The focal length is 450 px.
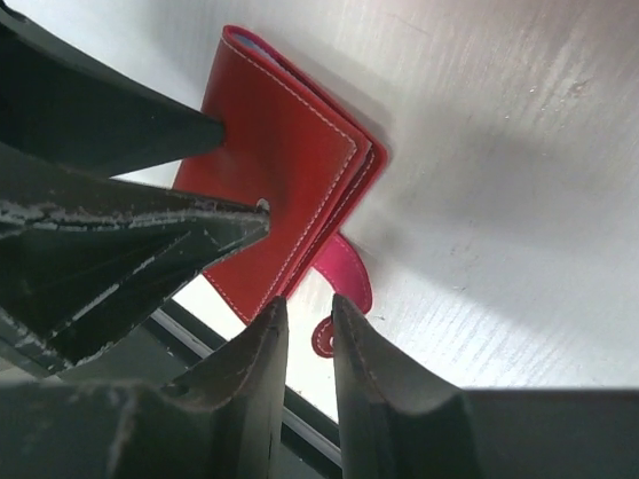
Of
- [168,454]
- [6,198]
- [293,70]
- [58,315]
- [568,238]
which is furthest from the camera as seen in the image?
[293,70]

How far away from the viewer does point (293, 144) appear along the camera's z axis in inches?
6.95

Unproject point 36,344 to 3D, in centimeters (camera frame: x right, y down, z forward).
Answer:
(-7.8, 2.9, 12.2)

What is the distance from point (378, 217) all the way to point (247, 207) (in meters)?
0.05

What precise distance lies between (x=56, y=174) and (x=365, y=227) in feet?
0.37

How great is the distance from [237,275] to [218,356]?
0.12m

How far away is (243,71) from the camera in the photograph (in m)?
0.18

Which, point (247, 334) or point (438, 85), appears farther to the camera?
point (438, 85)

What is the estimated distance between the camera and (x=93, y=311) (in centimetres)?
13.3

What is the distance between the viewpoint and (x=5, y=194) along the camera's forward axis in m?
0.09

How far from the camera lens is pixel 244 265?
210mm

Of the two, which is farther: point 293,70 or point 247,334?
point 293,70

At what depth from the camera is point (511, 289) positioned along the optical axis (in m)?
0.16

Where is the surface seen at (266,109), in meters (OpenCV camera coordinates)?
(-0.021, -0.051, 0.179)

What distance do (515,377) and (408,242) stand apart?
0.07m

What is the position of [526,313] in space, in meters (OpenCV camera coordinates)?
(0.074, 0.027, 0.162)

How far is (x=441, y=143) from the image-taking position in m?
0.16

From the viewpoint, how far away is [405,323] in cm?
18.8

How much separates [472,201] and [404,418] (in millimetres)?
123

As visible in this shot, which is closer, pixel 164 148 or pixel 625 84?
pixel 625 84

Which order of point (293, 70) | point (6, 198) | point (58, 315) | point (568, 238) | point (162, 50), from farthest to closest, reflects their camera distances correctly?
point (162, 50)
point (293, 70)
point (568, 238)
point (58, 315)
point (6, 198)

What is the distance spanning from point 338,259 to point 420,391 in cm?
11.9

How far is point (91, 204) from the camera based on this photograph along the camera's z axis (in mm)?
116
